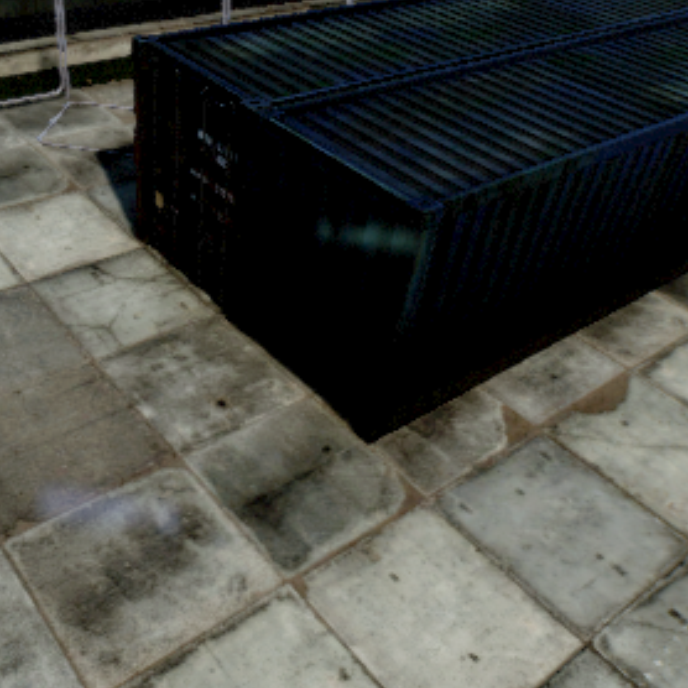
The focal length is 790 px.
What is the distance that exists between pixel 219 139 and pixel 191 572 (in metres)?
5.09

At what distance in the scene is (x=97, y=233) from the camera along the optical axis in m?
11.8

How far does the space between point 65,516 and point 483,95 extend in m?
7.09

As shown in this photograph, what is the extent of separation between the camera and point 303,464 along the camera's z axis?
345 inches

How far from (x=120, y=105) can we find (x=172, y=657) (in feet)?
39.6

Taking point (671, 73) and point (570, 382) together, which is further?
point (671, 73)

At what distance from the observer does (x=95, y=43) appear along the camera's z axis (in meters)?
17.1

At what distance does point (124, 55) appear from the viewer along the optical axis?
17771mm

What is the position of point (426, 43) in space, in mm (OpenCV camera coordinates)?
(1103, -4323, 11669)

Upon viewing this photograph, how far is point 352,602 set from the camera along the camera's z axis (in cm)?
749

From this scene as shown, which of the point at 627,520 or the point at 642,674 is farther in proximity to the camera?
the point at 627,520

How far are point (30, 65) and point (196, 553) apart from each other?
42.5 feet

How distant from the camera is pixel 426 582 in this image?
782 centimetres

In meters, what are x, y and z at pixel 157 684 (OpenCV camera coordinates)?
(-1.62, 2.88, 6.53)

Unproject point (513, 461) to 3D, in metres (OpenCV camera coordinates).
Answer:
(1.87, 1.35, 9.33)

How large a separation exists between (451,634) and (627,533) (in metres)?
2.49

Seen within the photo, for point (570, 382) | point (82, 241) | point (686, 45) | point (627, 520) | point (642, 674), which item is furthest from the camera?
point (686, 45)

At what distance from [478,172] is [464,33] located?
4719 mm

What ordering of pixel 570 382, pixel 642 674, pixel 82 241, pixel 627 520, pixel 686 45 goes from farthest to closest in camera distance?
pixel 686 45, pixel 82 241, pixel 570 382, pixel 627 520, pixel 642 674

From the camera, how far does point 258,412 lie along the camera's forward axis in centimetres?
930

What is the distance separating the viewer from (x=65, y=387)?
9.12m

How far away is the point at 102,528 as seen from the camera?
25.1 feet

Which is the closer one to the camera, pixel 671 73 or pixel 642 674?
pixel 642 674
